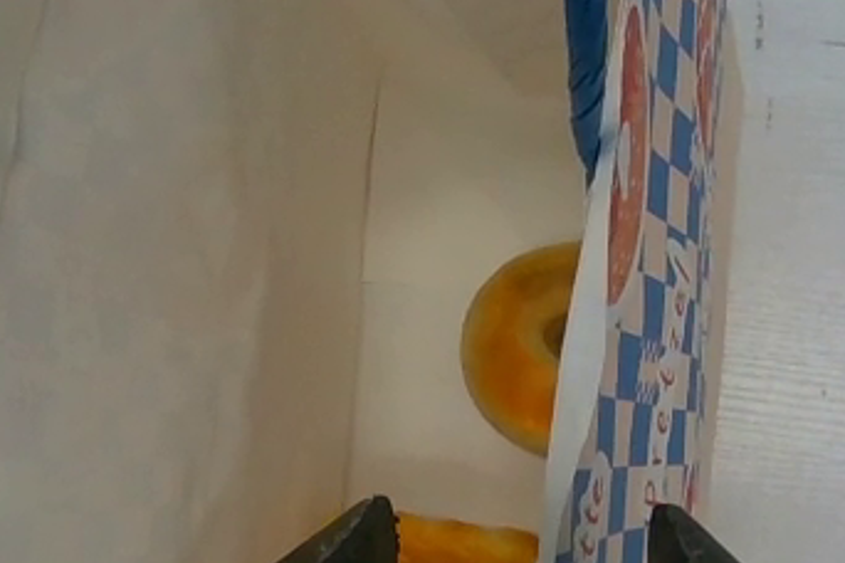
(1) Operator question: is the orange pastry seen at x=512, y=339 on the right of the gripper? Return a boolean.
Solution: false
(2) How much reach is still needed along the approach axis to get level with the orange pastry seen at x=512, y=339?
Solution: 16.9 cm
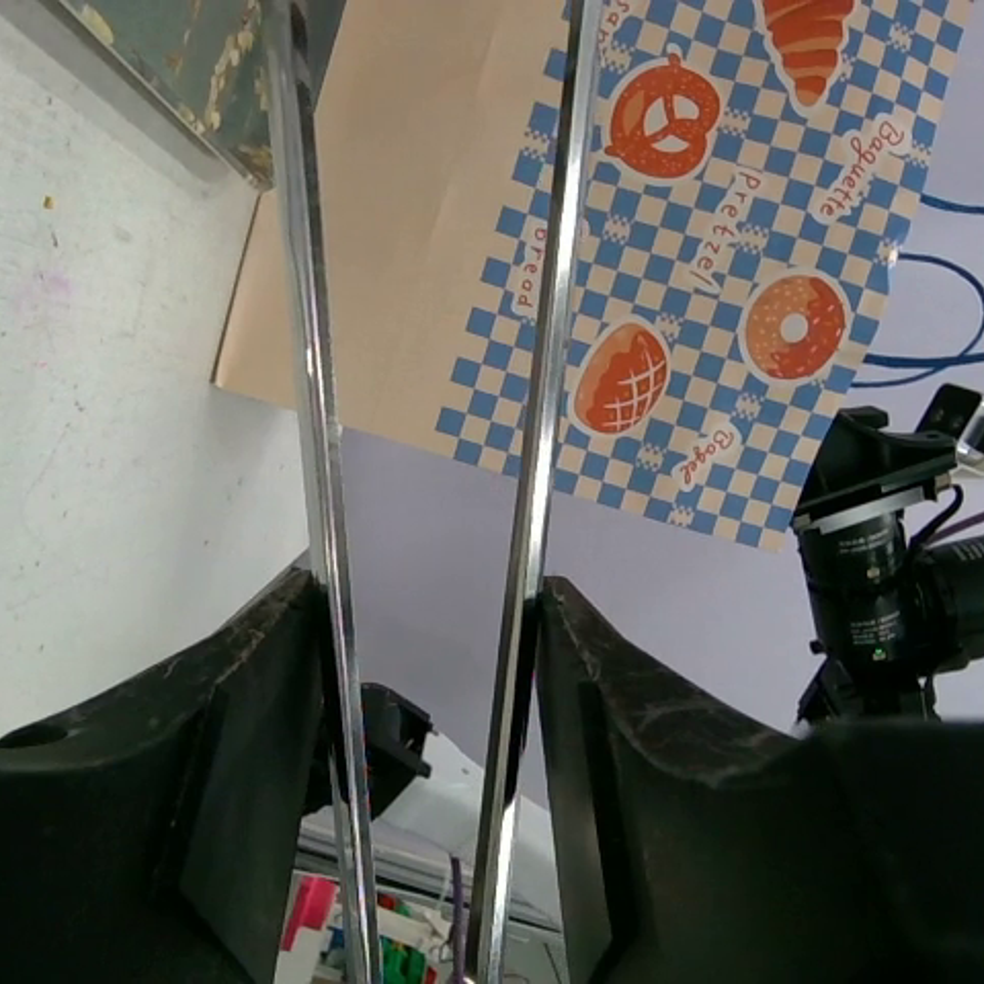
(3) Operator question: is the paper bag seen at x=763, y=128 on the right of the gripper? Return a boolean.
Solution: true
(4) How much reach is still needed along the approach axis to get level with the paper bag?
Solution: 26.9 cm
